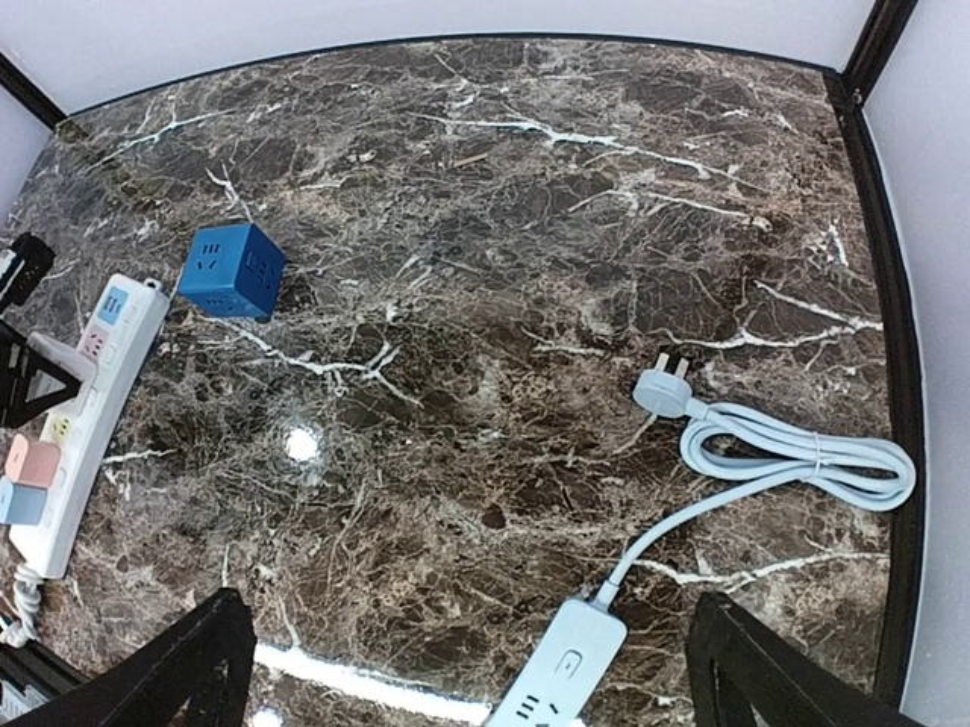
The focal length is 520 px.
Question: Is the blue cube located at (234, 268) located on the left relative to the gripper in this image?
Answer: Yes.

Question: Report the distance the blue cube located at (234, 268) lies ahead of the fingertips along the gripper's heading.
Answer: The blue cube located at (234, 268) is 29.2 centimeters ahead.

